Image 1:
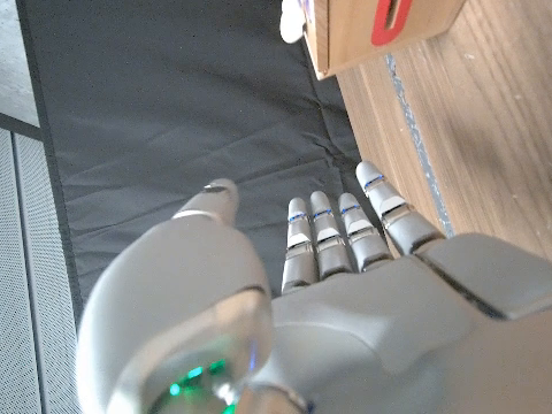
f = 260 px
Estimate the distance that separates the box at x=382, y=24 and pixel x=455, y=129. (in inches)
About 3.5 inches
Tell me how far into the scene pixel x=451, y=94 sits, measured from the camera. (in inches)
About 7.1 inches
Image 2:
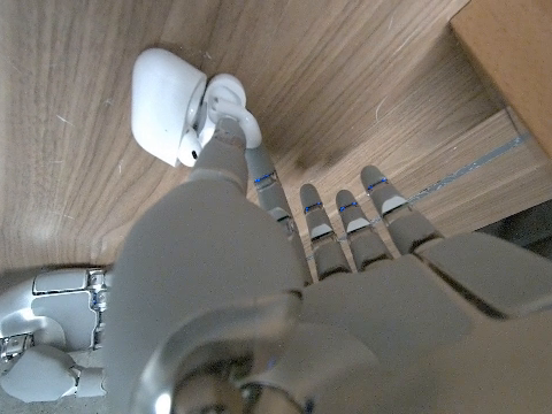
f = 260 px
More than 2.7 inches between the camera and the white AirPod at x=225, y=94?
Yes
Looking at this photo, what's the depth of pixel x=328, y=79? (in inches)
About 6.2 inches
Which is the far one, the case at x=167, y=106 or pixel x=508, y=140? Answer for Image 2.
Pixel x=508, y=140
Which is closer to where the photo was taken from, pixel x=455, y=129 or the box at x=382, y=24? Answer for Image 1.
The box at x=382, y=24
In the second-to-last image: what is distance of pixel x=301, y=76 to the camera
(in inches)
About 22.9 inches
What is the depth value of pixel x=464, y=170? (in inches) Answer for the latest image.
About 11.0 inches
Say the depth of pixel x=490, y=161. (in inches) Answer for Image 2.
About 10.7 inches
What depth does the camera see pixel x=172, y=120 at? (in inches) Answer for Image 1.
About 23.3 inches
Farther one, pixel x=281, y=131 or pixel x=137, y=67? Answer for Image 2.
Pixel x=281, y=131
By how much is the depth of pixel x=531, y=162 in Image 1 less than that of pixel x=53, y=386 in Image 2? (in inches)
6.2 inches
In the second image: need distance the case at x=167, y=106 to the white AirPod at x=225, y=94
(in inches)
About 1.2 inches
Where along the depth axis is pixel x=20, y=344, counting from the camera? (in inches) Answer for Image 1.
About 37.5 inches
